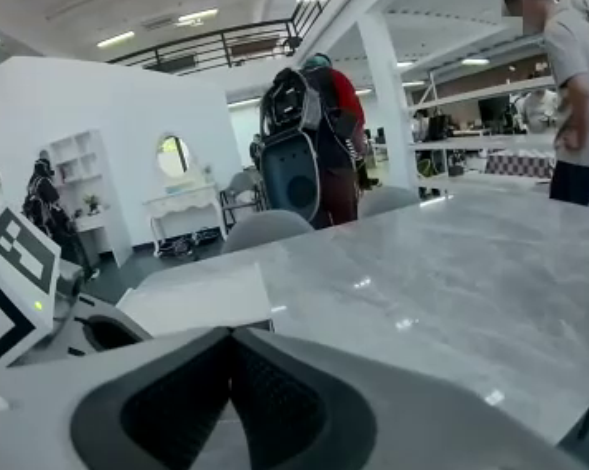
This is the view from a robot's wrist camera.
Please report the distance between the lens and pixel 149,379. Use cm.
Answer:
I'd estimate 5.8cm.
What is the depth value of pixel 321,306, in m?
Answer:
About 0.422m.
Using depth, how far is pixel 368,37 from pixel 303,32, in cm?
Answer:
Looks like 262.6cm.
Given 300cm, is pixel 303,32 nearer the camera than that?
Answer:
No.
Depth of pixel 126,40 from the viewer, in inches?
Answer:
Depth: 166.5in.
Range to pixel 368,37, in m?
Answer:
Close to 2.454m.
